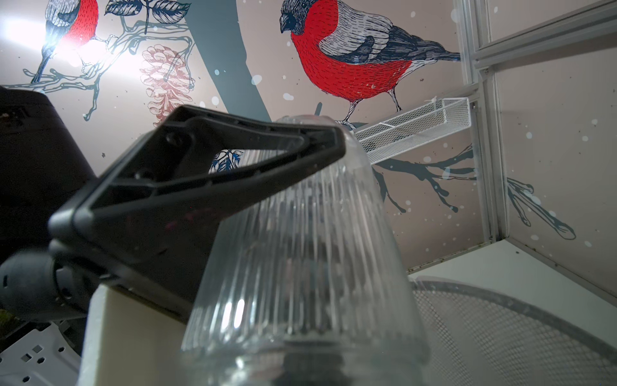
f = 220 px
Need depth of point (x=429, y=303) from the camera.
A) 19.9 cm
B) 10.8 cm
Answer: A
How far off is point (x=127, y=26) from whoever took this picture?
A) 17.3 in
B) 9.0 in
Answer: A
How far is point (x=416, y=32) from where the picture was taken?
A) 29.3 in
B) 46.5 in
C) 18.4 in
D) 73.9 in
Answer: C
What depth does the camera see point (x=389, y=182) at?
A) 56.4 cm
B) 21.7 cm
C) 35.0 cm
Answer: A
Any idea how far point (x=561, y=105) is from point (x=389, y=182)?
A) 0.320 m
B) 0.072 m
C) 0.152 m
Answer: A
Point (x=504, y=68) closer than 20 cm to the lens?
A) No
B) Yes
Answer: A
